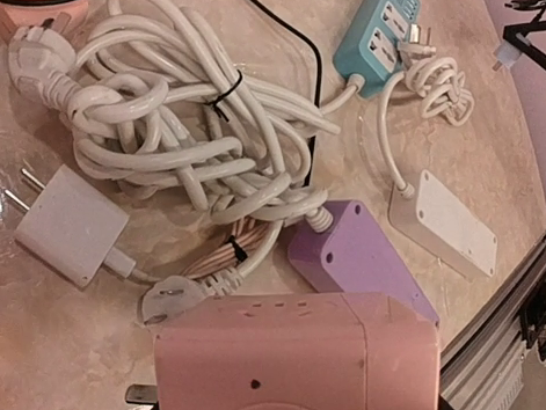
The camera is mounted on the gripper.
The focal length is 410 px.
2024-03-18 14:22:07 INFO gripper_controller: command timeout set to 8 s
Is the spot at column 394, row 115 less than 0.2 meters away from where the picture was taken? no
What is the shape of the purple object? A long rectangular block
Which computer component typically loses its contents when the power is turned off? Random-access memory (RAM)
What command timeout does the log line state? 8 s
Judging by depth only, is the flat white adapter at column 70, row 225 nearer to the viewer than the spot at column 78, row 37? yes
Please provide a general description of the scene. Several electrical items, including plugs, power strips and a white charger, are spread across a pale, mottled surface. A large tangle of thick white cable lies among them, and a pink block with socket slots is in the foreground.
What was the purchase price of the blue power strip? The photo cannot show its price.
